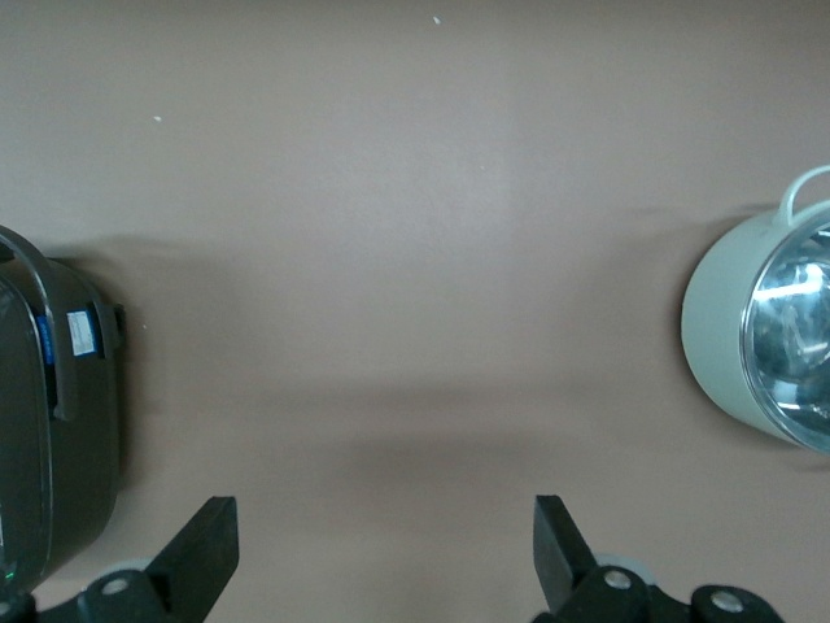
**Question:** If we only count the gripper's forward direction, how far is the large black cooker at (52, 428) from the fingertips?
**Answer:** approximately 29.2cm

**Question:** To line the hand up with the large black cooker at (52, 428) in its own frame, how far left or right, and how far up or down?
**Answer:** left: 33.0cm; down: 6.7cm

